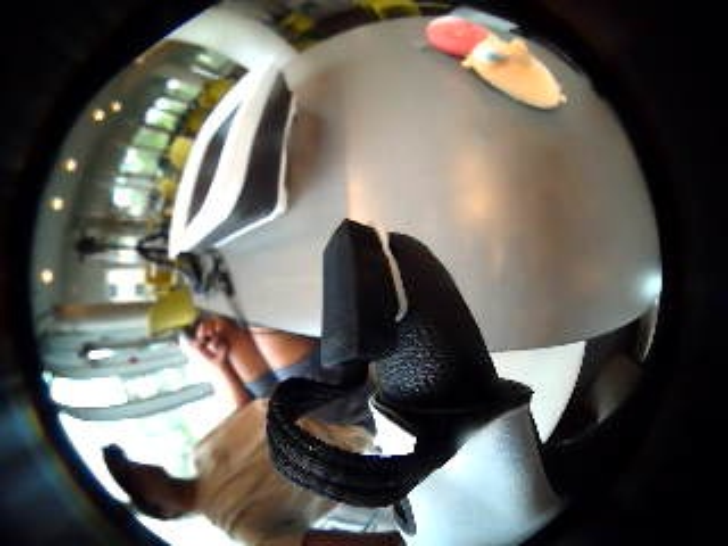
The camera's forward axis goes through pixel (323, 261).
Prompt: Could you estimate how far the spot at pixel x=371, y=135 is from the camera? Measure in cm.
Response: roughly 15.7 centimetres

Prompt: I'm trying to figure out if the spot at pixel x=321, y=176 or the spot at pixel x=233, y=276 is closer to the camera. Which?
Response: the spot at pixel x=321, y=176

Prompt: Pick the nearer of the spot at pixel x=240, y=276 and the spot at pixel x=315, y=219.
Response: the spot at pixel x=315, y=219

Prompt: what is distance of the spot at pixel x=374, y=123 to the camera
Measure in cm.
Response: roughly 15.6 centimetres

